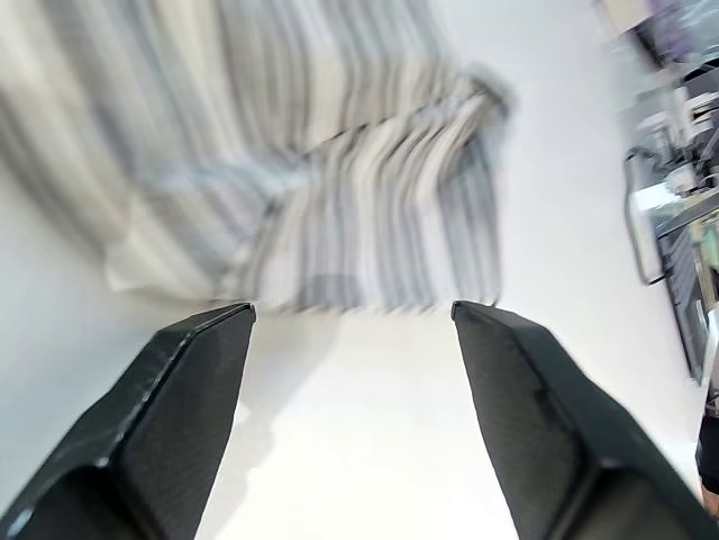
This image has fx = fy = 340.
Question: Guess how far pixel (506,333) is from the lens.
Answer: 7.1 cm or so.

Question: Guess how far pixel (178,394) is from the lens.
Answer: 6.3 cm or so.

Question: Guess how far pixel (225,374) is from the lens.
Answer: 8.2 cm or so.

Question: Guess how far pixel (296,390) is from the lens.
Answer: 11.8 cm or so.

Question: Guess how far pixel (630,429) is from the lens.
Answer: 5.4 cm or so.

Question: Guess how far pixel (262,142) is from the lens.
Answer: 11.0 cm or so.

